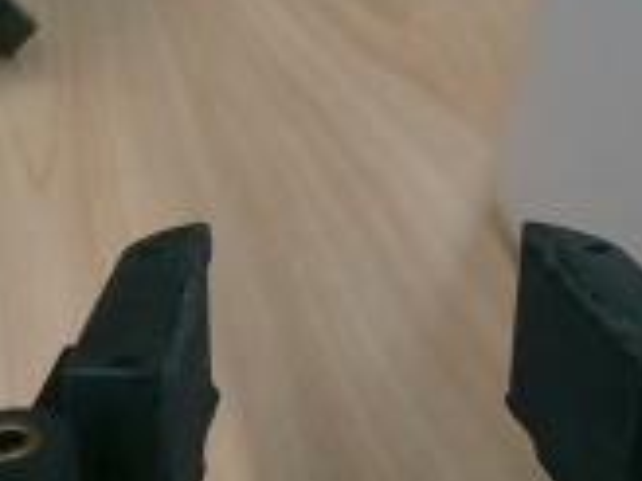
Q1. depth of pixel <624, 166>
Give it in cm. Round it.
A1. Pixel <624, 166> sits about 16 cm away.

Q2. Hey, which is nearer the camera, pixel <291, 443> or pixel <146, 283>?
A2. Pixel <146, 283> is in front.

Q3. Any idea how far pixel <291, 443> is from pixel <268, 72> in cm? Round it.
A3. Best guess: 13 cm.

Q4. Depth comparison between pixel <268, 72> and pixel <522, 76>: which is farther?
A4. Pixel <268, 72>, by depth.

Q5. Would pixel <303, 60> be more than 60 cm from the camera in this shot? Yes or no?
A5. no

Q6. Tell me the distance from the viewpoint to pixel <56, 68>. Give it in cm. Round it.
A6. Depth: 27 cm.

